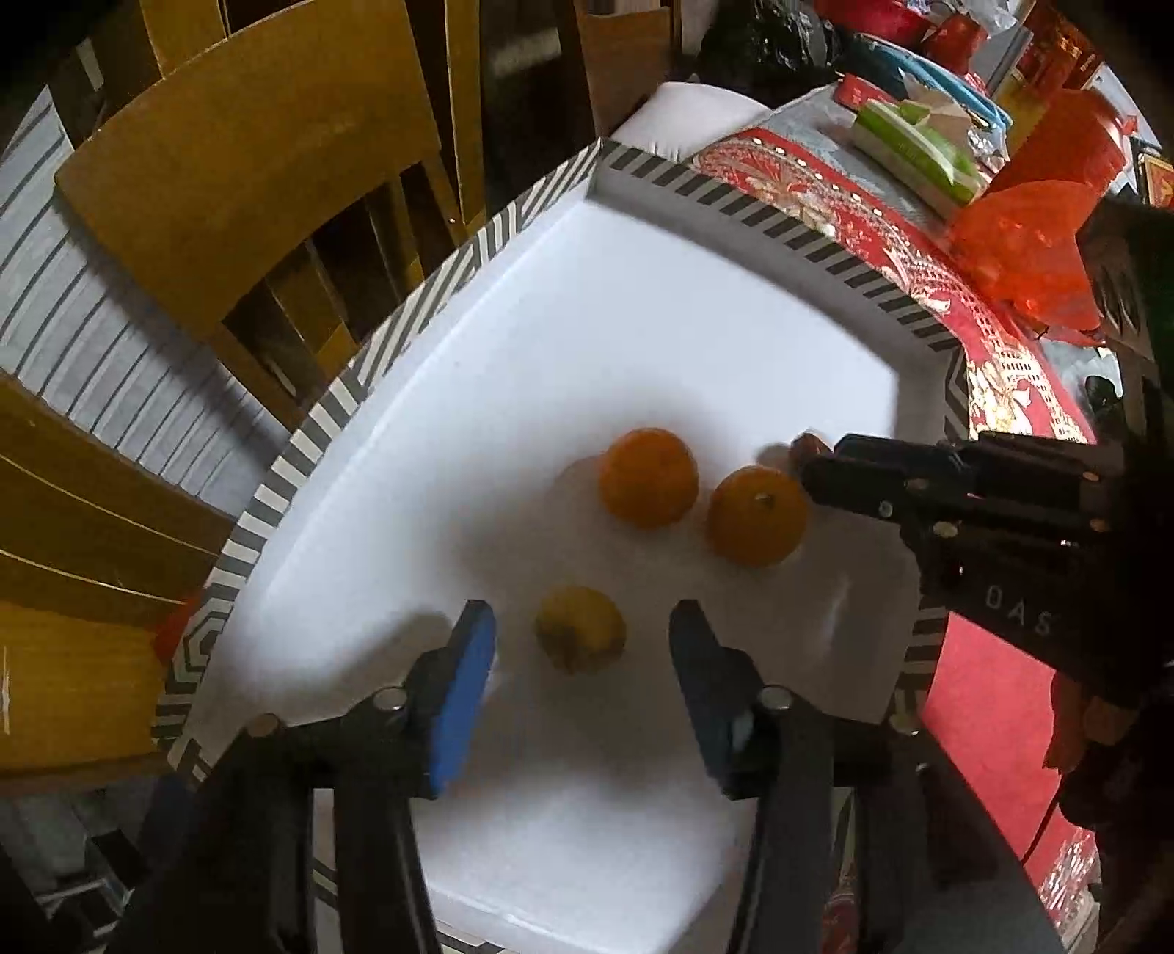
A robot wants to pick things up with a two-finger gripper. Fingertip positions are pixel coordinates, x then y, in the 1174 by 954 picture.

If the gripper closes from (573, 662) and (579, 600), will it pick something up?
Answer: No

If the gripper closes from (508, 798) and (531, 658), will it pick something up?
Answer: No

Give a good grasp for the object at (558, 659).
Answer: [[567, 558], [587, 703]]

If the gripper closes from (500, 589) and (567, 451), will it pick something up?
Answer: No

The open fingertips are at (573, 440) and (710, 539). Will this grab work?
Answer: No

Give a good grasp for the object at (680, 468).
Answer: [[630, 401], [655, 589]]

